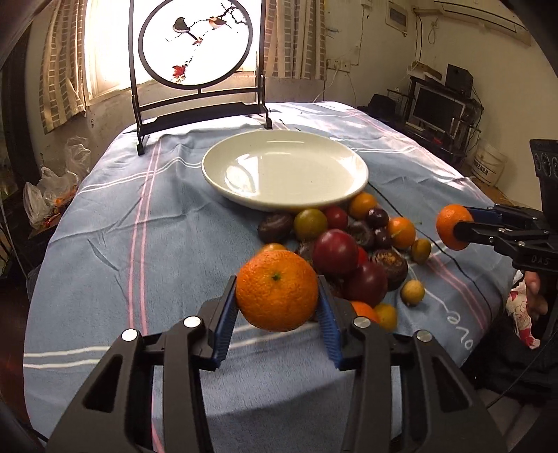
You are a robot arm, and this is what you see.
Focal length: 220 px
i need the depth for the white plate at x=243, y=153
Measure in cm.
approximately 36.7 cm
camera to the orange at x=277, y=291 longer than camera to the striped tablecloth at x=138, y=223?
no
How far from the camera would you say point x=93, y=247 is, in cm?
approximately 20.2 cm
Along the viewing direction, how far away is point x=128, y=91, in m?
approximately 0.796 m
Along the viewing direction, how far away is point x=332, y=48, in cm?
approximately 100.5 cm
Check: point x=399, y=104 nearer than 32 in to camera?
no
